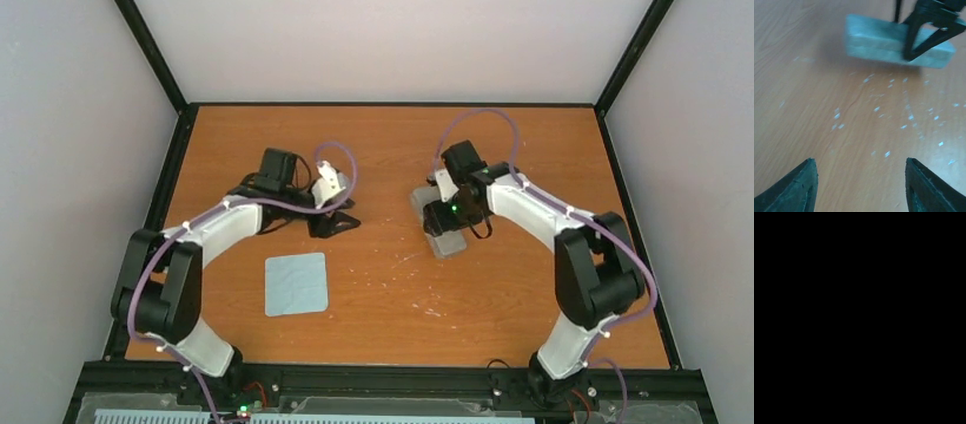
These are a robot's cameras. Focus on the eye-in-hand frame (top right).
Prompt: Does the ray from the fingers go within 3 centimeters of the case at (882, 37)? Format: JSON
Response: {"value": false}

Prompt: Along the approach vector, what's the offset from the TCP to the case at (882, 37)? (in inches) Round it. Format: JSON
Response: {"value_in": 7}

